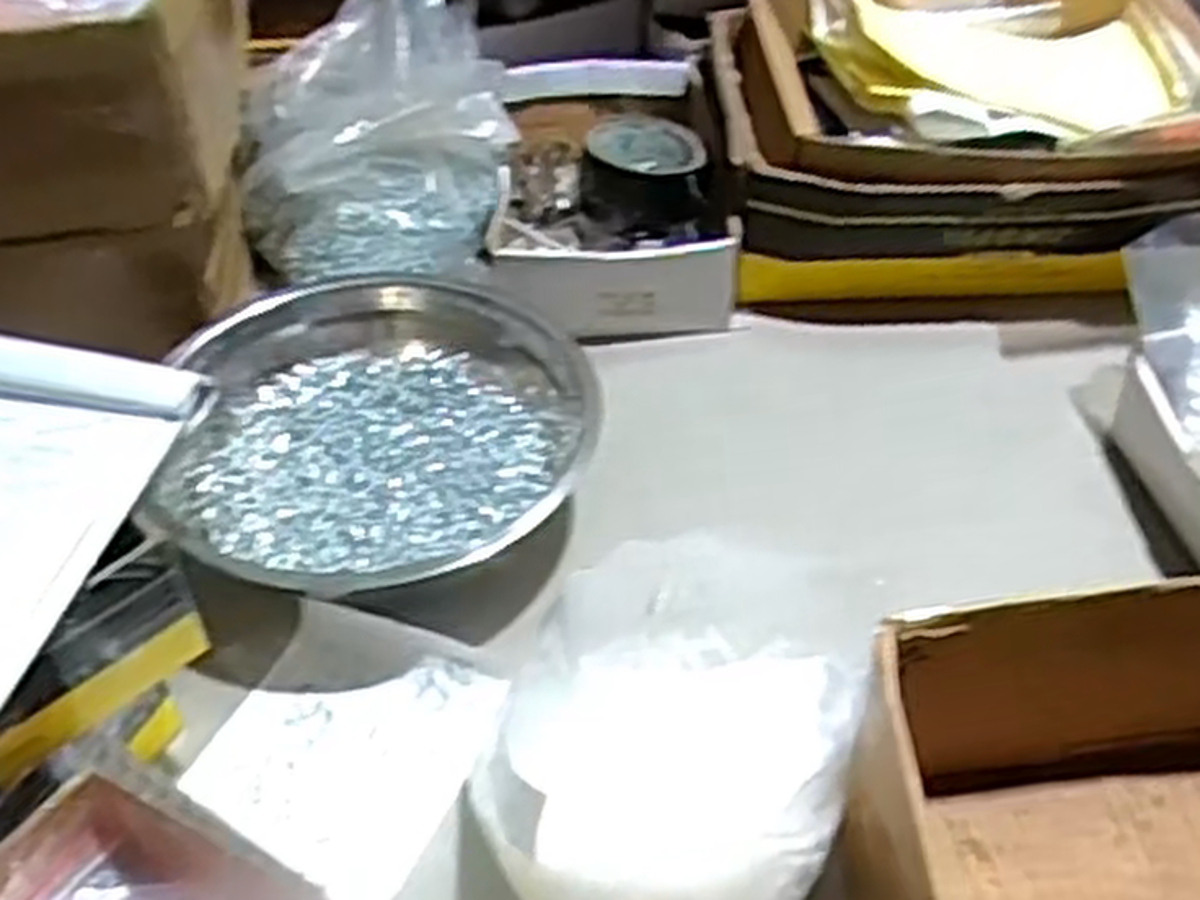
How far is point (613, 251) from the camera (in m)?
0.880
